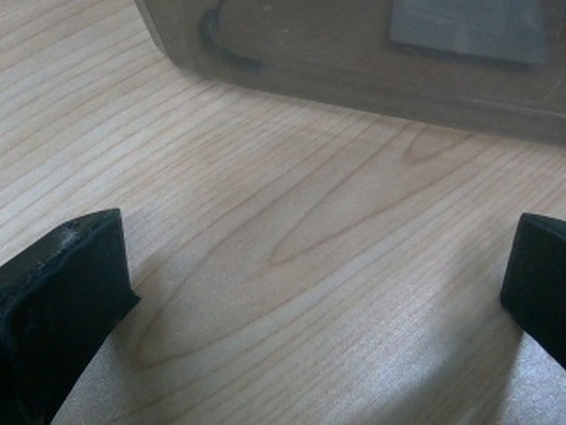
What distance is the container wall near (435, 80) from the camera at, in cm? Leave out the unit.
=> 11.7
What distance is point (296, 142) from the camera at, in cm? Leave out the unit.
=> 11.8
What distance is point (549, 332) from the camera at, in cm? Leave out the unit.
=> 7.6
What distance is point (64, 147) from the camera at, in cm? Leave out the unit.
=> 11.5
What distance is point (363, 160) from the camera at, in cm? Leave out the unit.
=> 11.6
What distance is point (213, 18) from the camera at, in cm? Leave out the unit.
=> 13.2
